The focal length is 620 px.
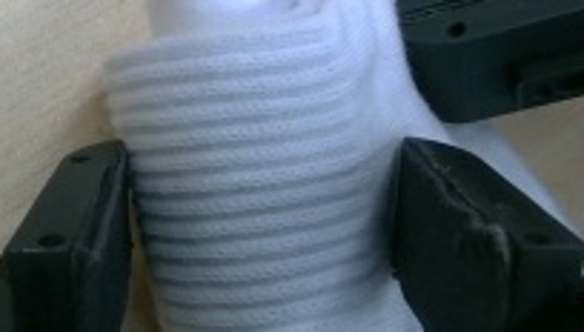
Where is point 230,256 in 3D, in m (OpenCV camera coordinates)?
(-0.009, 0.013, 0.087)

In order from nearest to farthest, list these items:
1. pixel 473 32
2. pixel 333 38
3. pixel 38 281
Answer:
pixel 38 281 < pixel 333 38 < pixel 473 32

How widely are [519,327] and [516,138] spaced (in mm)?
120

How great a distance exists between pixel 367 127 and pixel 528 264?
3.1 centimetres

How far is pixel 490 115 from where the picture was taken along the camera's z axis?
0.372ft

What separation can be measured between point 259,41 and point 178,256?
0.032 metres

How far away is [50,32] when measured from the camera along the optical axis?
10.9 centimetres

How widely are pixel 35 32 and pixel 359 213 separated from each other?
6.7cm

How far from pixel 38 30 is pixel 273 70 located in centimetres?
5.3

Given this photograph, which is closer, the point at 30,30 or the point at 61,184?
the point at 61,184

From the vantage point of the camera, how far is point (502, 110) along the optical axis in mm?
113

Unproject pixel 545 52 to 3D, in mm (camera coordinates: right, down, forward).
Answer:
(41, -19, 106)

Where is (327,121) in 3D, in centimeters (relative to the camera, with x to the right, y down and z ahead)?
(0.5, -0.6, 8.5)

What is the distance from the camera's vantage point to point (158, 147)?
85mm

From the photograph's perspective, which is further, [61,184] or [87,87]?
[87,87]

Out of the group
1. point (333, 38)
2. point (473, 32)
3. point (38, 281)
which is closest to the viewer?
point (38, 281)

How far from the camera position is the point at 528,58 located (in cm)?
10.7

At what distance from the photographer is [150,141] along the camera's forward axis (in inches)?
3.36

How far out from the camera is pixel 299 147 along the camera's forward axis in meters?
0.084

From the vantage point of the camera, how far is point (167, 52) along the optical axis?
81 millimetres

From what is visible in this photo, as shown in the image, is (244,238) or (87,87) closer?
(244,238)

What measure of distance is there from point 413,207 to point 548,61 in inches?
1.55

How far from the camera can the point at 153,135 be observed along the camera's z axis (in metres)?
0.085
